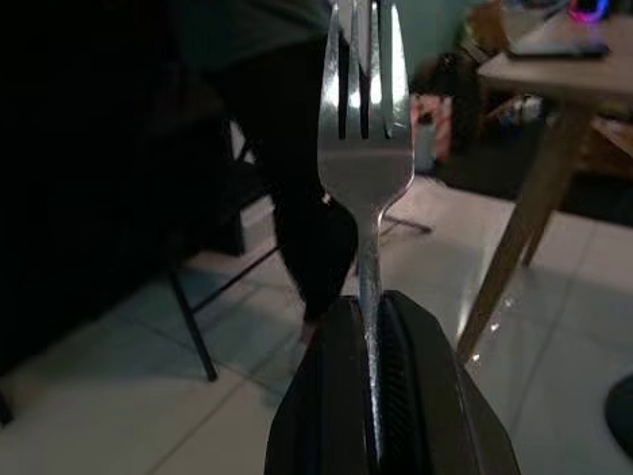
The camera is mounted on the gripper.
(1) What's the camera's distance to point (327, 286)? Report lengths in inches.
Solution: 42.1
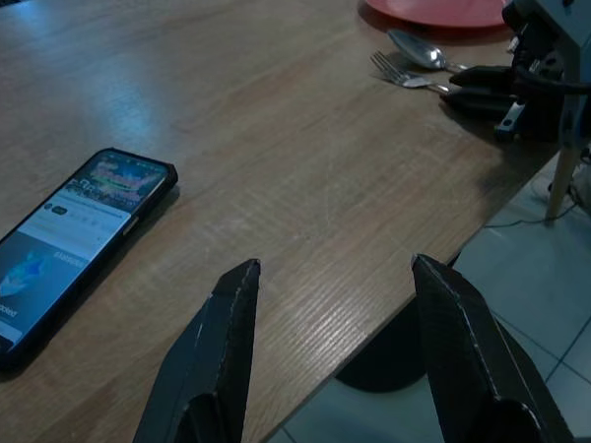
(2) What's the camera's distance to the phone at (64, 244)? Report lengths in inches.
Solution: 9.7
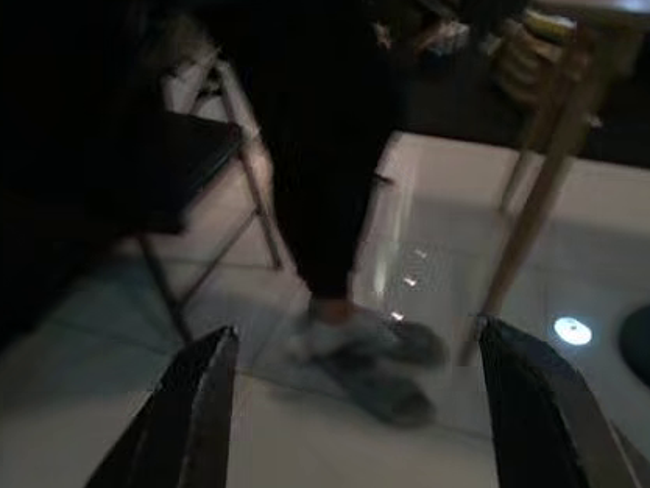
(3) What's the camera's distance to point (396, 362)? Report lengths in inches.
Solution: 46.4
